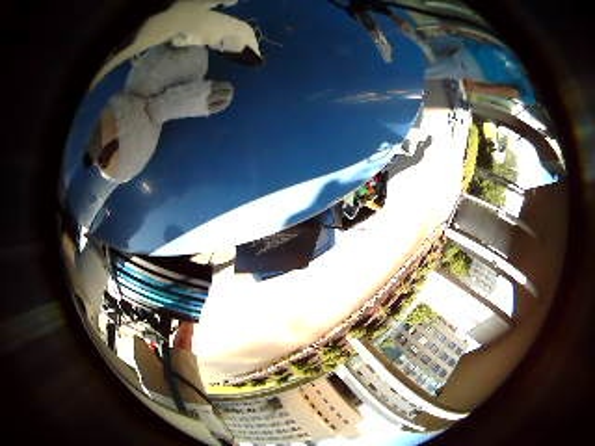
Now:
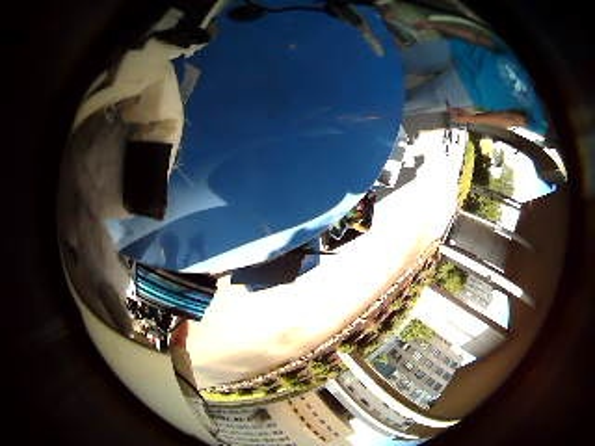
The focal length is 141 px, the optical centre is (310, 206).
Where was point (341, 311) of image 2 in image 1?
[351, 296]
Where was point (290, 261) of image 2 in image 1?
[304, 244]
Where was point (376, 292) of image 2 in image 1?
[385, 276]
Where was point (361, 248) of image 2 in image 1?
[374, 229]
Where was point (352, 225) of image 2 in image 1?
[365, 203]
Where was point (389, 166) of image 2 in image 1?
[407, 133]
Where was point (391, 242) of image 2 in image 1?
[399, 224]
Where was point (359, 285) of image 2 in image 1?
[369, 268]
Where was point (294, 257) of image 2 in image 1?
[308, 240]
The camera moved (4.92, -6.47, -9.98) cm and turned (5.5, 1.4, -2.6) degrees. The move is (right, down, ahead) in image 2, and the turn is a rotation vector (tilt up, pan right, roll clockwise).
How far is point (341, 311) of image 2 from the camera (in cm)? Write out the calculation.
Match in image 1: (351, 296)
Lens distortion: too large to triangulate
Depth: about 261.4 cm
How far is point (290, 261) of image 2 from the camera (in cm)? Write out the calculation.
Match in image 1: (304, 244)
Lens distortion: small
With the camera's turn undone = (304, 244) rotated by (-5.5, -1.4, 2.6) degrees = (298, 259)
Parallax in x = 298 - 290 = 8 px, too small to triangulate
Depth: about 69.2 cm
